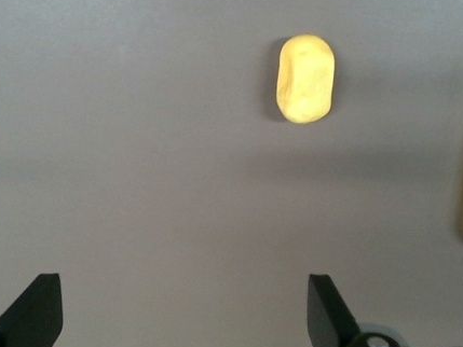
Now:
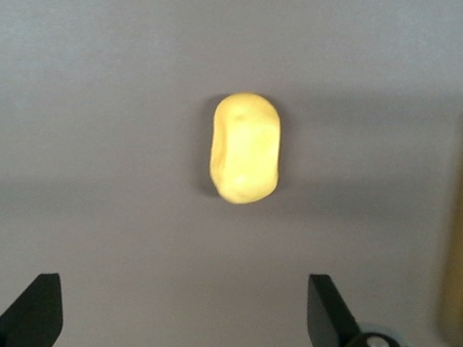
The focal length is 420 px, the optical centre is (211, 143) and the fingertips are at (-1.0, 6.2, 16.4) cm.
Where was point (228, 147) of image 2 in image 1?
[293, 76]
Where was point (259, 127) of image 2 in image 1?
[318, 61]
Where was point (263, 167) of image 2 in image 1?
[321, 93]
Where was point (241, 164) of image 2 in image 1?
[303, 90]
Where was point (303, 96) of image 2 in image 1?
[352, 37]
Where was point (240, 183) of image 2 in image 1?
[302, 106]
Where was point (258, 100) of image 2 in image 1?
[317, 40]
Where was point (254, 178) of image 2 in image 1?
[313, 101]
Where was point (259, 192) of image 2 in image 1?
[318, 112]
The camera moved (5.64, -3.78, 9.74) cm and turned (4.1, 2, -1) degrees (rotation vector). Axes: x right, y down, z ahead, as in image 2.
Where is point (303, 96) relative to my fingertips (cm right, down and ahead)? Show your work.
Match in image 1: (352, 37)
Lens distortion: small
Corrected for the turn = (352, 37) rotated by (-4.1, -2, 1) degrees = (335, 72)
Parallax in x = 335 − 303 = 32 px
Pixels from centre = 335 − 211 = 124 px
Depth = (focal length × move right − pixels from centre × move ahead) ÷ parallax = (420 × 5.64 − 124 × 9.74) ÷ 32 = (2368.8 − 1207.76) ÷ 32 = 1161.04 ÷ 32 = 36.3 cm
Right of the camera = (x − centre x) × depth ÷ focal length = (303 − 211) × 36.3 ÷ 420 = 8.0 cm
Down from the camera = (y − centre y) × depth ÷ focal length = (96 − 143) × 36.3 ÷ 420 = -4.1 cm
Offset = (right, down, depth) − fingertips = (8.0, -4.1, 36.3) − (-1.0, 6.2, 16.4) = (9.0, -10.3, 19.9) cm
Between the fingers? no
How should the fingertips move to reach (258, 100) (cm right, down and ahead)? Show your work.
Match in image 1: (317, 40)
Lens distortion: small
Corrected for the turn = (317, 40) rotated by (-4.1, -2, 1) degrees = (302, 74)
Parallax in x = 302 − 258 = 44 px
Pixels from centre = 302 − 211 = 91 px
Depth = (focal length × move right − pixels from centre × move ahead) ÷ parallax = (420 × 5.64 − 91 × 9.74) ÷ 44 = (2368.8 − 886.34) ÷ 44 = 1482.46 ÷ 44 = 33.7 cm
Right of the camera = (x − centre x) × depth ÷ focal length = (258 − 211) × 33.7 ÷ 420 = 3.8 cm
Down from the camera = (y − centre y) × depth ÷ focal length = (100 − 143) × 33.7 ÷ 420 = -3.5 cm
Offset = (right, down, depth) − fingertips = (3.8, -3.5, 33.7) − (-1.0, 6.2, 16.4) = (4.8, -9.7, 17.3) cm
Between the fingers? no
